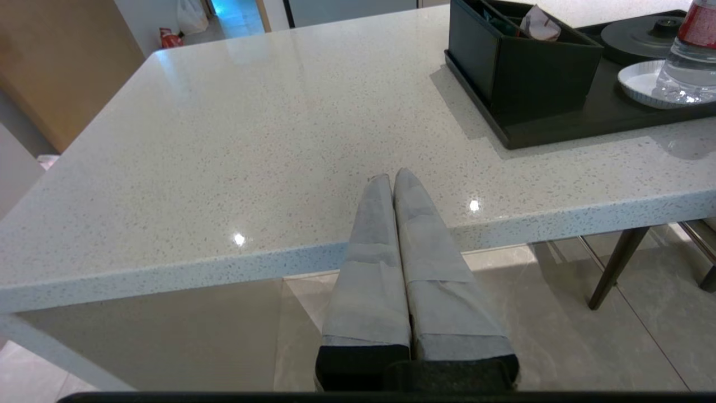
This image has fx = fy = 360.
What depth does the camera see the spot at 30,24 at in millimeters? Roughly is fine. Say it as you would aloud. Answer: One thousand three hundred seventy-eight millimetres
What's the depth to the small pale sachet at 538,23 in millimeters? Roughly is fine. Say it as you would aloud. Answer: Three hundred eighty-eight millimetres
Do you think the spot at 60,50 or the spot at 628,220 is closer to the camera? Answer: The spot at 628,220
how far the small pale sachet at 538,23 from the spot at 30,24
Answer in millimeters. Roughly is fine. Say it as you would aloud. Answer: One thousand eight hundred sixteen millimetres
